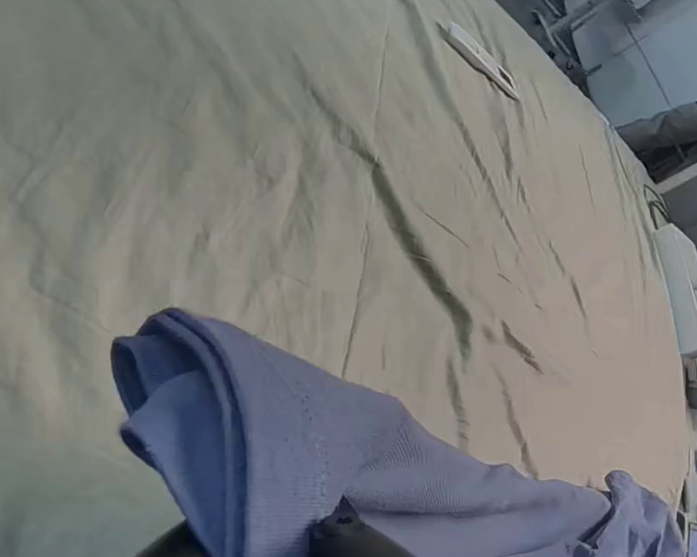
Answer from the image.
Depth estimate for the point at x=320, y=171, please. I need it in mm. 349 mm
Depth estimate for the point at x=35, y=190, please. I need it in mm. 210 mm
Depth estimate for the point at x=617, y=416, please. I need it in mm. 558 mm
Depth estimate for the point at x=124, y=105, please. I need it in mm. 262 mm
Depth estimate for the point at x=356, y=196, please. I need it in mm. 363 mm
